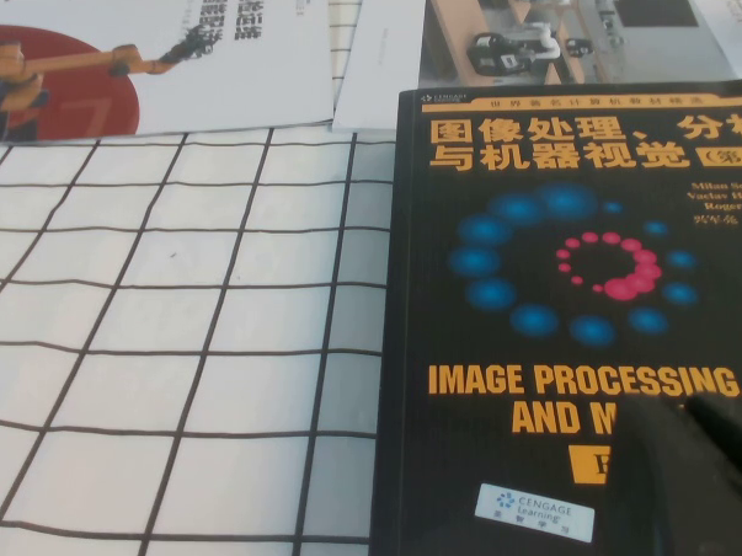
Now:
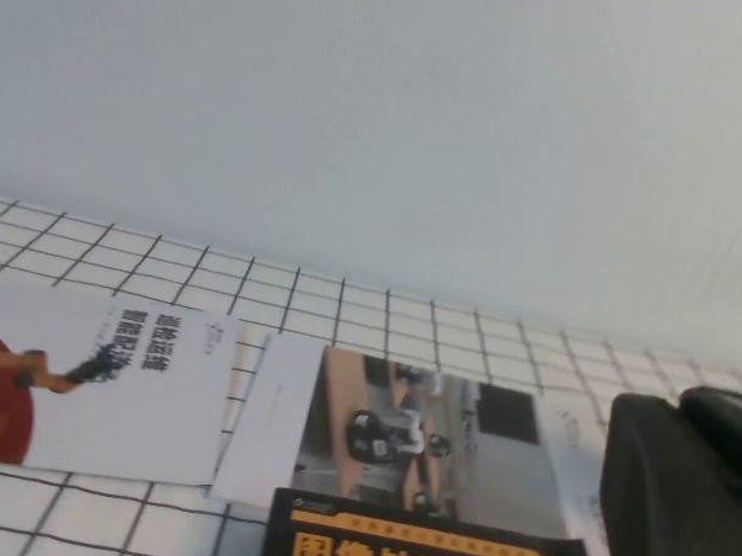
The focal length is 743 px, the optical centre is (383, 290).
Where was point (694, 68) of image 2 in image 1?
out of view
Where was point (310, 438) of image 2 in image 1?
[429, 66]
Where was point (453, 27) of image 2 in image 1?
out of view
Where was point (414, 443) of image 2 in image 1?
[548, 50]
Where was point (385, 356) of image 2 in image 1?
out of view
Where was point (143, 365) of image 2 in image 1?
[236, 37]
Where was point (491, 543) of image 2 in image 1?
[658, 95]
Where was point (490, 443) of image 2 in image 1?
[638, 35]
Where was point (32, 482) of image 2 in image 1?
[151, 146]
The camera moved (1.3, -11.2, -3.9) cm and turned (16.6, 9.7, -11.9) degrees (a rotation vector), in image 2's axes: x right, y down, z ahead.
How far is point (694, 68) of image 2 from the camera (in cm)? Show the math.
Match in image 1: out of view, so can't triangulate
Estimated depth ≈ 69.6 cm
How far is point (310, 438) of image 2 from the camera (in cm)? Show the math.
Match in image 1: (429, 66)
Lens distortion: small
Corrected for the turn = (429, 66) rotated by (-16.6, -9.7, 11.9) degrees = (325, 287)
Parallax in y = 287 − 438 = -151 px
Pixels from centre = 287 − 290 = -3 px
Depth = (focal length × move down − pixels from centre × move ahead) / parallax = (743 × (-11.2) − (-3) × (-3.9)) / (-151) = (-8321.6 − 11.7) / (-151) = -8333.3 / (-151) = 55.2 cm
